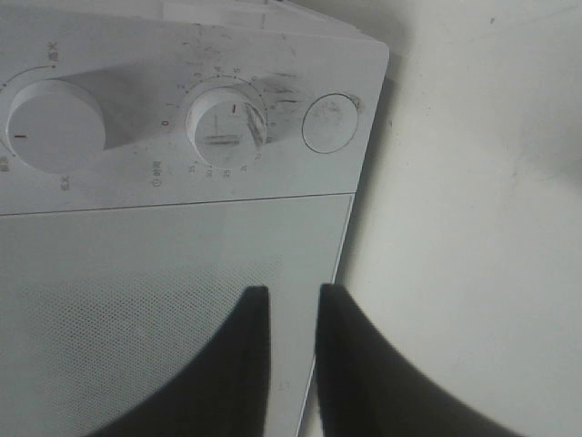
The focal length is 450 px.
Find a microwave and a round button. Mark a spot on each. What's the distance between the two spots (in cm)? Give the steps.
Microwave: at (185, 140), depth ≈ 22.6 cm
Round button: at (330, 122), depth ≈ 25.4 cm
Difference in the image plane ≈ 7.6 cm
Depth difference = 25.4 − 22.6 = 2.8 cm
Total distance = √(difference in the image plane² + depth difference²) = √(7.6² + 2.8²) = 8.1 cm
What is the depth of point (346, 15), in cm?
31.9
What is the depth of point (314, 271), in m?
0.308
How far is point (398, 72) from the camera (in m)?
0.269
